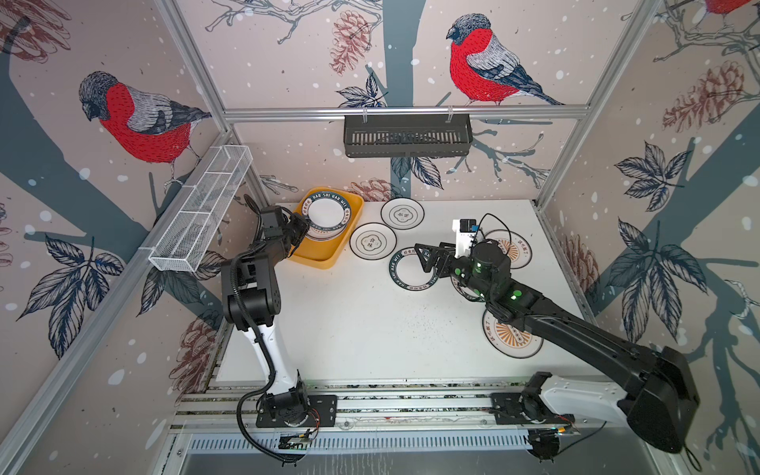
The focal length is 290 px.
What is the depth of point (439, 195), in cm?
124.8
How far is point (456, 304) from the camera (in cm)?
94.4
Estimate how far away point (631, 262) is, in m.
0.788
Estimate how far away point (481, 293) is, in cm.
61.0
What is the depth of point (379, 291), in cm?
97.9
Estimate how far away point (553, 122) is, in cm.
99.5
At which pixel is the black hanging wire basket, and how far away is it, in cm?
(451, 135), 95.4 cm
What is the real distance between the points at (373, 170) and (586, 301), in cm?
90.0
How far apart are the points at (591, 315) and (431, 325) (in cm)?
54.9
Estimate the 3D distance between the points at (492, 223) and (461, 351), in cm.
54.2
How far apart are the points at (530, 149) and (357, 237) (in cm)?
73.0
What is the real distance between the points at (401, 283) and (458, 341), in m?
0.252
